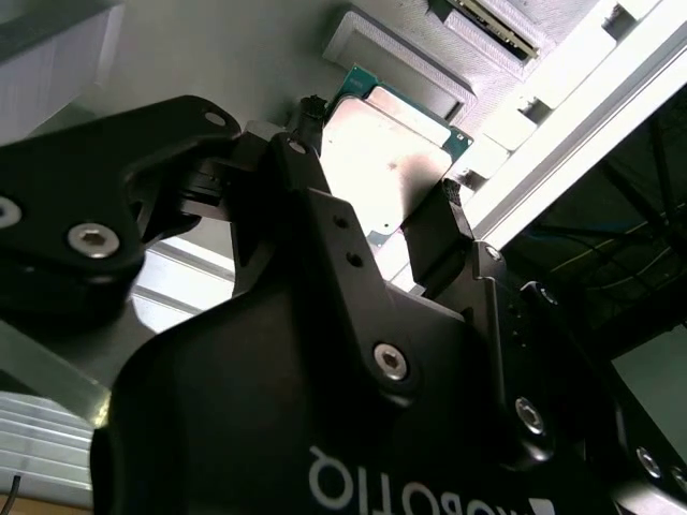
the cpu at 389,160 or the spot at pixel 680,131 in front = cpu at 389,160
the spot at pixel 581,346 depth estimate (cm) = 10.5
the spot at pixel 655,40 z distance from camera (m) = 0.161
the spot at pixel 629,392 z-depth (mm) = 101
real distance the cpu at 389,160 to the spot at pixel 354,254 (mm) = 72
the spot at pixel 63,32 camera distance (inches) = 4.8
